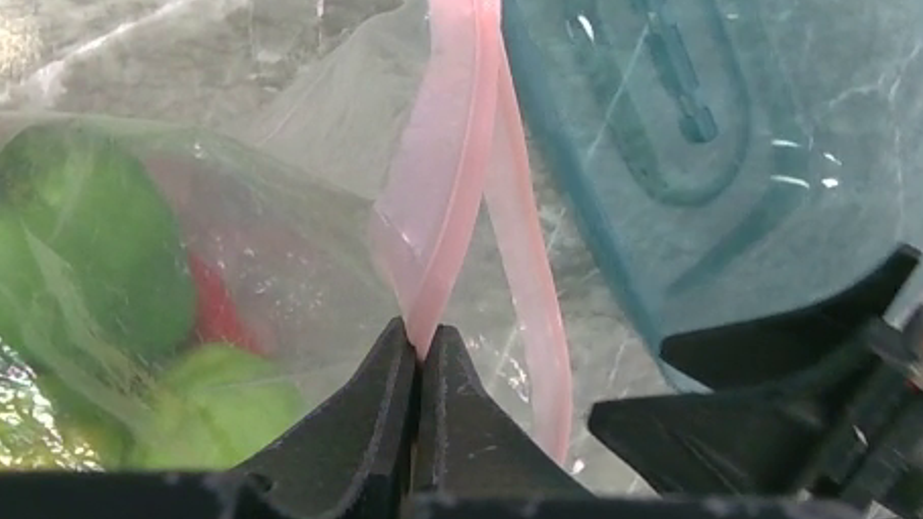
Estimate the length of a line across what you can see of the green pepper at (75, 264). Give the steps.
True size ≈ 7.1 cm
Endpoints: (6, 344), (150, 178)
Size in pixels = √((150 − 6)² + (344 − 178)²) = 220 px
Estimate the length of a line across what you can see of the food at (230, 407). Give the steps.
True size ≈ 4.9 cm
Endpoints: (153, 407), (301, 407)
Size in pixels = 301 − 153 = 148 px
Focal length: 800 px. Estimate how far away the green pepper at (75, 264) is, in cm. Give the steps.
Distance from the camera = focal length × true size ÷ size in pixels = 800 × 7.1 ÷ 220 = 25.8 cm
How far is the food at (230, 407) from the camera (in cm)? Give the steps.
Distance from the camera = focal length × true size ÷ size in pixels = 800 × 4.9 ÷ 148 = 26.5 cm
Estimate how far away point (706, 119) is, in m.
0.484
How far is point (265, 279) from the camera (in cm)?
28.9
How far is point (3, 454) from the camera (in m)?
0.216
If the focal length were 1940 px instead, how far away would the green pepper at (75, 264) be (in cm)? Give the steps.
Distance from the camera = focal length × true size ÷ size in pixels = 1940 × 7.1 ÷ 220 = 62.6 cm
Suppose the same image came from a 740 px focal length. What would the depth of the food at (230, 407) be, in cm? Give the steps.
Distance from the camera = focal length × true size ÷ size in pixels = 740 × 4.9 ÷ 148 = 24.5 cm
